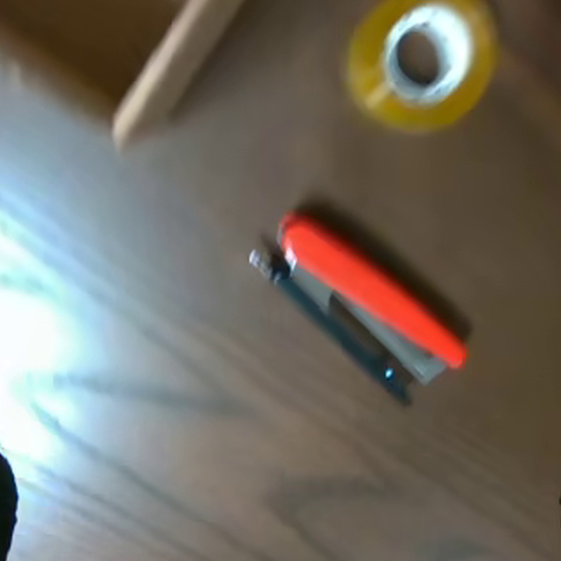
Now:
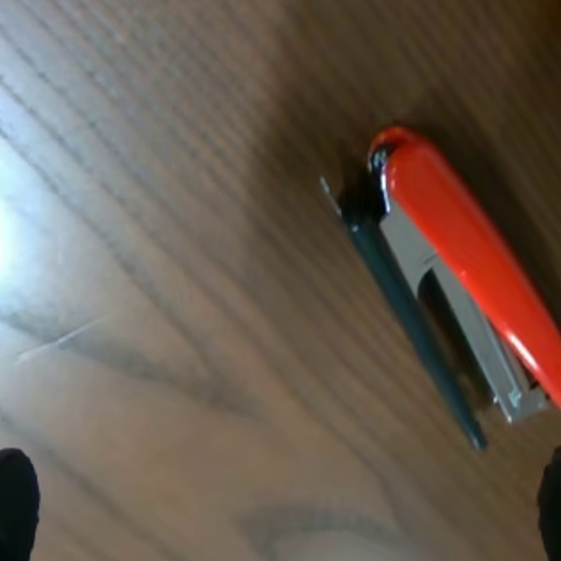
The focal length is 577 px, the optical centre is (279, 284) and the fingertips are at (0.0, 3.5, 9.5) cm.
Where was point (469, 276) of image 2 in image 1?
[356, 294]
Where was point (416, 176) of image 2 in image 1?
[302, 239]
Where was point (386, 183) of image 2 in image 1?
[287, 248]
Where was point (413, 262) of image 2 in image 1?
[322, 294]
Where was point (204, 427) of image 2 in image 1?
[221, 431]
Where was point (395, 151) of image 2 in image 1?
[287, 228]
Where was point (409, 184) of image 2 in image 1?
[299, 245]
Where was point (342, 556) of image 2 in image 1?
[348, 512]
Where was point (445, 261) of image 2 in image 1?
[335, 287]
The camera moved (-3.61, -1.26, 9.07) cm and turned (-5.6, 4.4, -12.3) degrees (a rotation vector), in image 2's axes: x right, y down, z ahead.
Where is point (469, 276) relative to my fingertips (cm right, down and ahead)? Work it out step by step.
In image 1: (356, 294)
Lens distortion: small
Without the rotation = (356, 294) rotated by (5.6, -4.4, 12.3) degrees = (314, 249)
Parallax in x = 314 - 469 = -155 px
Pixels from centre = 314 - 279 = 35 px
Depth = (focal length × move right - pixels from centre × move ahead) / parallax = (577 × (-3.61) - 35 × 9.07) / (-155) = (-2082.97 - 317.45) / (-155) = -2400.42 / (-155) = 15.5 cm
Right of the camera = (x - centre x) × depth / focal length = (469 - 279) × 15.5 / 577 = 5.1 cm
Down from the camera = (y - centre y) × depth / focal length = (276 - 284) × 15.5 / 577 = -0.2 cm
From the fingertips = (right, down, depth) - fingertips = (5.1, -0.2, 15.5) - (0.0, 3.5, 9.5) = (5.1, -3.7, 6.0) cm
Would closing now pinch that exact spot? no
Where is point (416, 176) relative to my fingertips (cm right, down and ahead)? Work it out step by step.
In image 1: (302, 239)
Lens distortion: small
Without the rotation = (302, 239) rotated by (5.6, -4.4, 12.3) degrees = (273, 183)
Parallax in x = 273 - 416 = -143 px
Pixels from centre = 273 - 279 = -6 px
Depth = (focal length × move right - pixels from centre × move ahead) / parallax = (577 × (-3.61) - (-6) × 9.07) / (-143) = (-2082.97 - (-54.42)) / (-143) = -2028.55 / (-143) = 14.2 cm
Right of the camera = (x - centre x) × depth / focal length = (416 - 279) × 14.2 / 577 = 3.4 cm
Down from the camera = (y - centre y) × depth / focal length = (176 - 284) × 14.2 / 577 = -2.7 cm
From the fingertips = (right, down, depth) - fingertips = (3.4, -2.7, 14.2) - (0.0, 3.5, 9.5) = (3.4, -6.2, 4.7) cm
Would closing now pinch that exact spot? no
